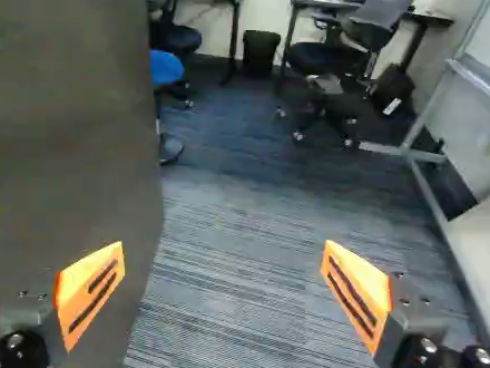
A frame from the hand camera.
So how far away from us is the small black bin at column 260, row 44 in this picture?
Answer: Close to 2.62 m.
The small black bin at column 260, row 44 width?
Answer: The small black bin at column 260, row 44: about 0.30 m.
For this image, determine the depth of the blue-seated stool at column 166, row 66.
Answer: 1.29 m or so.
How far are the blue-seated stool at column 166, row 66 and the small black bin at column 260, row 44 from each other?
Answer: 1.71 m
